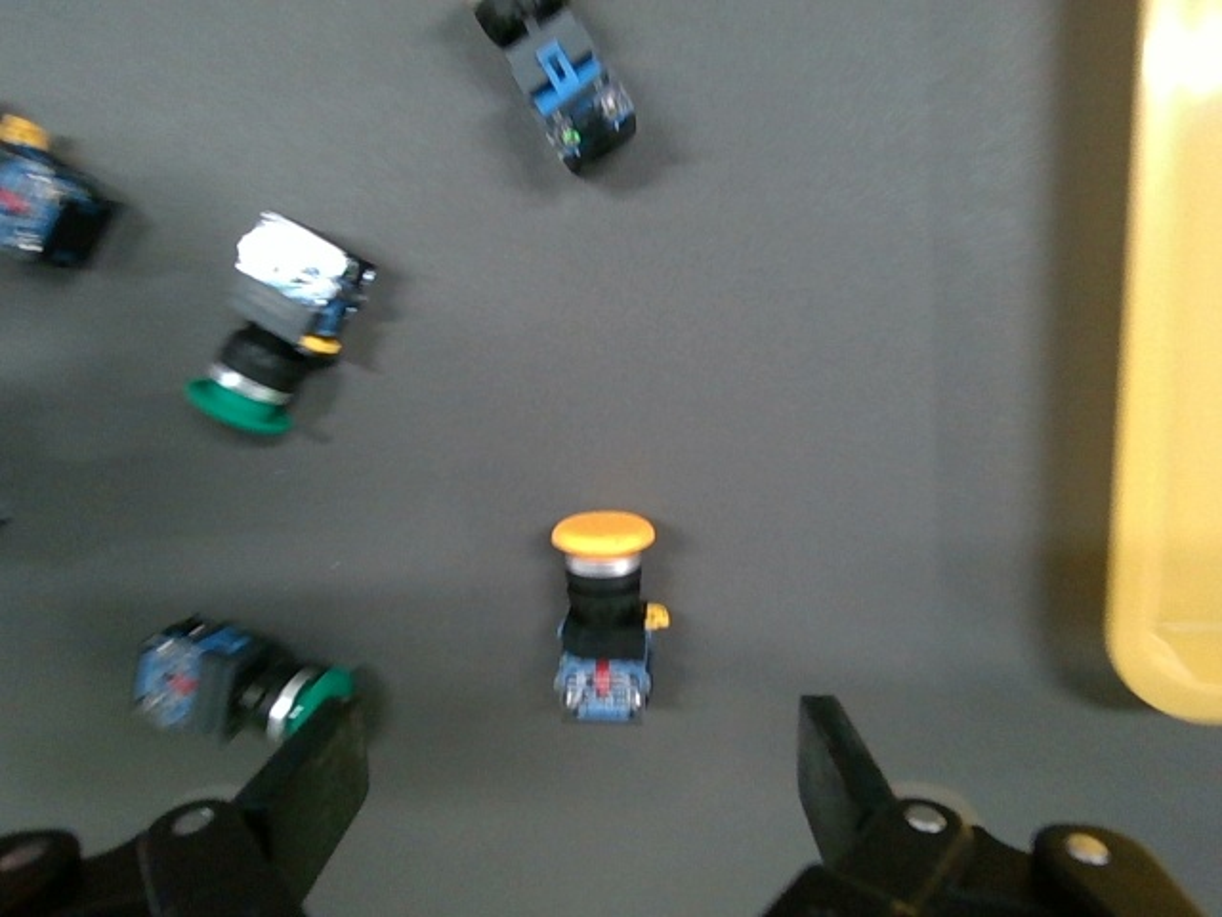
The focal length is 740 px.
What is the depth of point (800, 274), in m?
0.279
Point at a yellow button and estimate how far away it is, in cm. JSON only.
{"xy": [600, 535], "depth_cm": 27.6}
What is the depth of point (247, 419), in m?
0.273
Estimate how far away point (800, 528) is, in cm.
29.4
